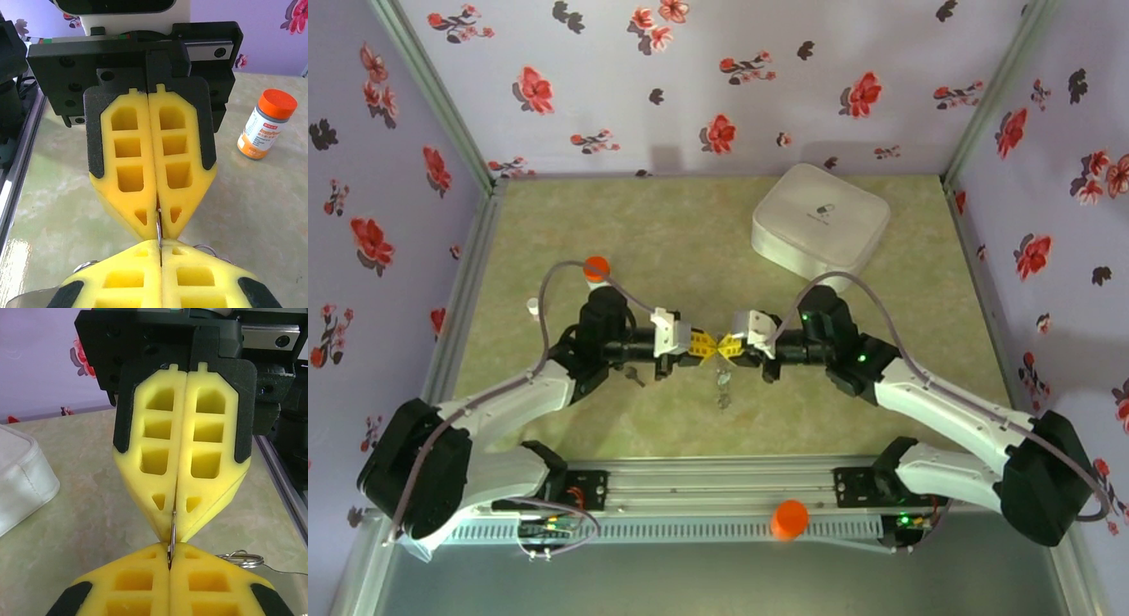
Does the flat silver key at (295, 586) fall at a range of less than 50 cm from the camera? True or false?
true
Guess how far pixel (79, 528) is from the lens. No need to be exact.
37 cm
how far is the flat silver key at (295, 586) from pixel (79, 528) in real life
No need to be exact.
28 cm
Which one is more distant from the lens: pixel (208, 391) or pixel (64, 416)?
pixel (64, 416)
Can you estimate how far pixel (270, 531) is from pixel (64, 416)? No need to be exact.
60 cm
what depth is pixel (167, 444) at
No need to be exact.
9 cm
